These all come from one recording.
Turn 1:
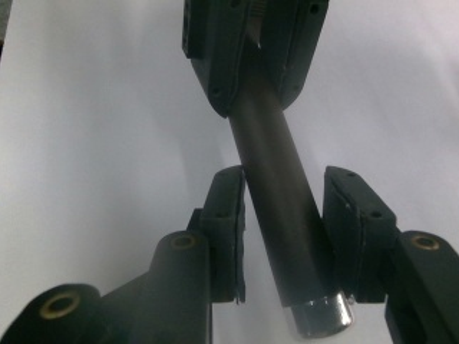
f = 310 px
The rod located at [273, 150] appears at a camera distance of eighty-five millimetres.
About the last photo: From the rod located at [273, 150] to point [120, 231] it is eighty-eight millimetres.
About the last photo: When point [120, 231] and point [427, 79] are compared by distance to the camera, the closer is point [120, 231].
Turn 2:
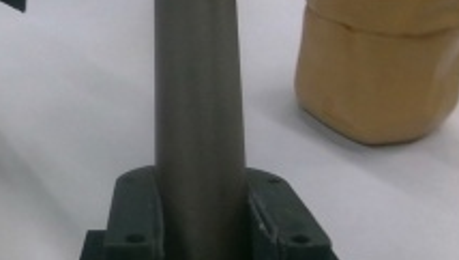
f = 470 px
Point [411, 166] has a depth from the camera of two hundred forty-four millimetres.
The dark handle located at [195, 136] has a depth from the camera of eighty millimetres.
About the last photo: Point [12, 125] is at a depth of two hundred seventy-two millimetres.
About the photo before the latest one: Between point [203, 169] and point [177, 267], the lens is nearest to point [177, 267].
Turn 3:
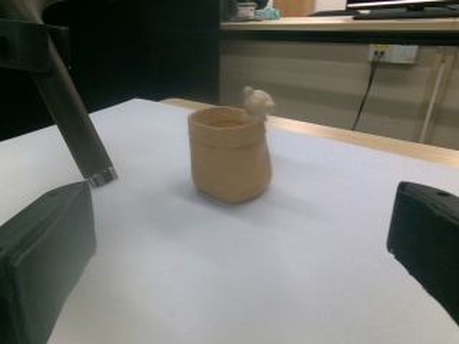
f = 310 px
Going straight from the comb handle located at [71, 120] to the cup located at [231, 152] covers one hundred forty-seven millimetres.
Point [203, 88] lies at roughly one thousand four hundred thirteen millimetres from the camera.
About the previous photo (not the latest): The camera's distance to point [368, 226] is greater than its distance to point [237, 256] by one hundred thirty millimetres.
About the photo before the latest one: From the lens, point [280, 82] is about three hundred sixteen millimetres away.
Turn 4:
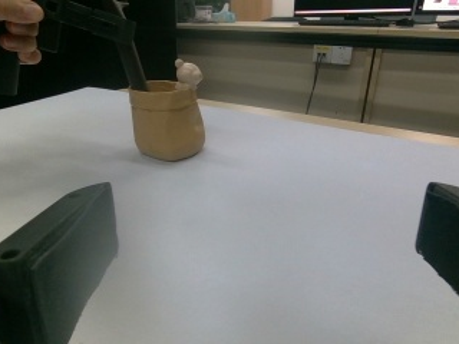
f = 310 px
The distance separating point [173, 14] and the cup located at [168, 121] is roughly one thousand one hundred ninety-nine millimetres.
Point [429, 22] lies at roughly one thousand four hundred thirty-one millimetres from the camera.
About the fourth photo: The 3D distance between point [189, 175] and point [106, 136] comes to one hundred seventy millimetres.
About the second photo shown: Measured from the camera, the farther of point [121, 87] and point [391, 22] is point [121, 87].
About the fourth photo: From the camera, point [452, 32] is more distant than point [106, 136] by seven hundred six millimetres.
